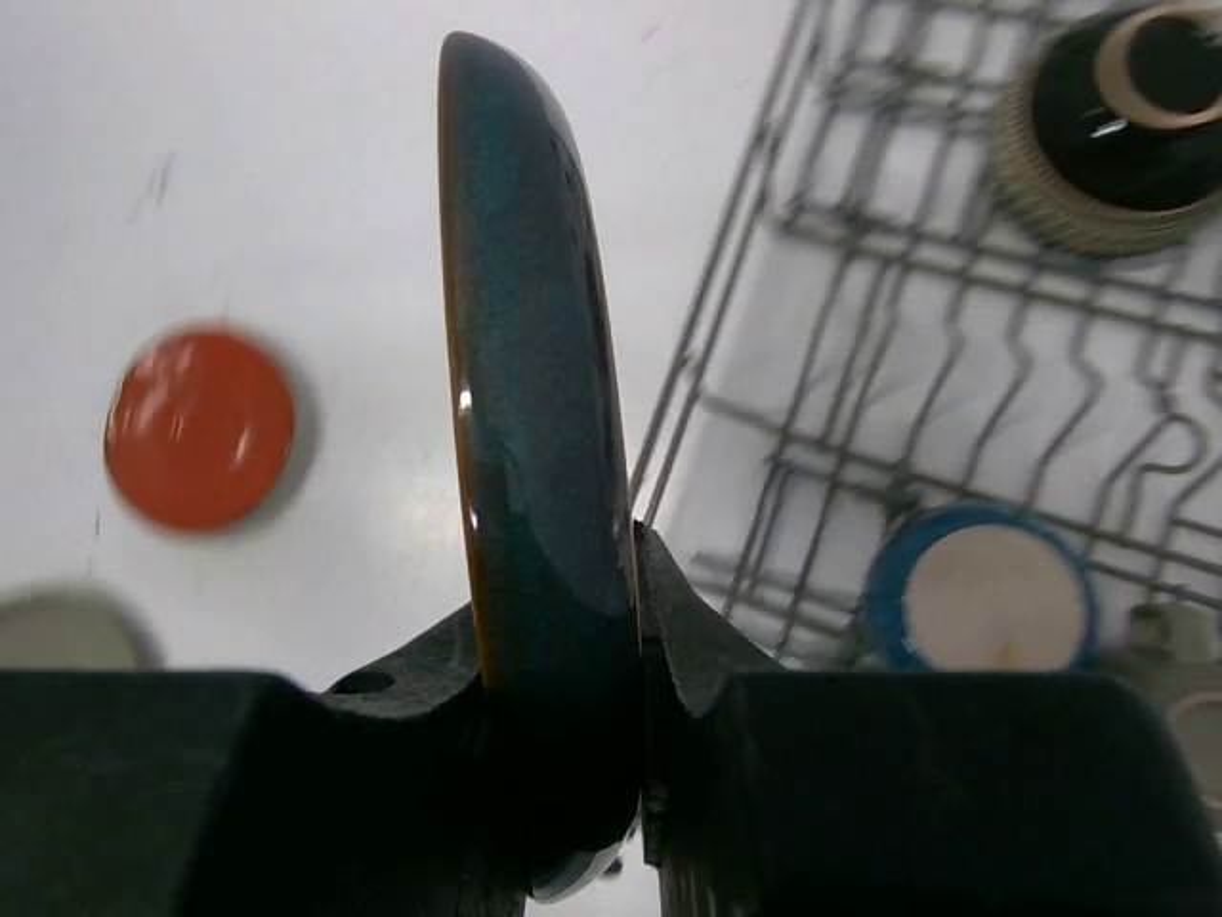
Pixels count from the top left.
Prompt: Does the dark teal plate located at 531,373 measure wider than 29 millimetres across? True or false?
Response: false

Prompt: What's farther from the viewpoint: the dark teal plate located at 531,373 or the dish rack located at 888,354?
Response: the dish rack

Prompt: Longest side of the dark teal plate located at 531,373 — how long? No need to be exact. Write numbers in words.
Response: one hundred five millimetres

